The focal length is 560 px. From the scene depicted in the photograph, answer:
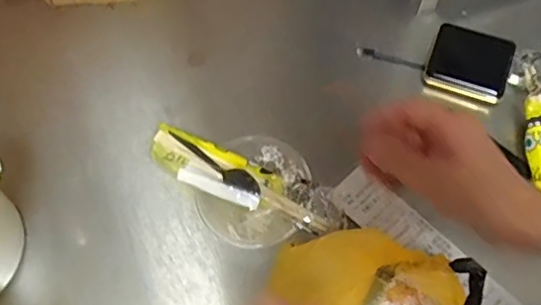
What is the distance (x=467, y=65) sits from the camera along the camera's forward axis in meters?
0.630

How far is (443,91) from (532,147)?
11.7 centimetres

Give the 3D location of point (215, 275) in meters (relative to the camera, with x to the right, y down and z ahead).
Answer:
(-0.056, 0.126, 0.569)

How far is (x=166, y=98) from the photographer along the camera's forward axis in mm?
656

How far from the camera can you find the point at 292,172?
562 millimetres

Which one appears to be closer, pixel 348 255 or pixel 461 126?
pixel 461 126

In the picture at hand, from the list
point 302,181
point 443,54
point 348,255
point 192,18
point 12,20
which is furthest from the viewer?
point 192,18

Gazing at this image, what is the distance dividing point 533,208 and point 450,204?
0.056 m

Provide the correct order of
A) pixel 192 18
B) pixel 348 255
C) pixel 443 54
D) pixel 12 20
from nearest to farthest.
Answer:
pixel 348 255
pixel 443 54
pixel 12 20
pixel 192 18

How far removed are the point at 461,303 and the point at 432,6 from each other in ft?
1.276

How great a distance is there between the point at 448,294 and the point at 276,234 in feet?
0.559

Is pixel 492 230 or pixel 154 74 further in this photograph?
pixel 154 74

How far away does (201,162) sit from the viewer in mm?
559

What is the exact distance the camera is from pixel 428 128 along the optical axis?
419mm

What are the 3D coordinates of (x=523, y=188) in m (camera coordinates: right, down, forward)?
(0.176, 0.025, 0.387)

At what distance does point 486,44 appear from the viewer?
0.641 m

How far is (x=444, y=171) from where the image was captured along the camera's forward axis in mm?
411

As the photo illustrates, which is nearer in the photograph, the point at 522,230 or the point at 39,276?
the point at 522,230

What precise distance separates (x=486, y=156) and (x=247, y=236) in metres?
0.240

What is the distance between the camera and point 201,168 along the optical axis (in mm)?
554

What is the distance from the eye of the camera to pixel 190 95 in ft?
2.144

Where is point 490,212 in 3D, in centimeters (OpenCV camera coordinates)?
(15.9, 4.3, 40.0)
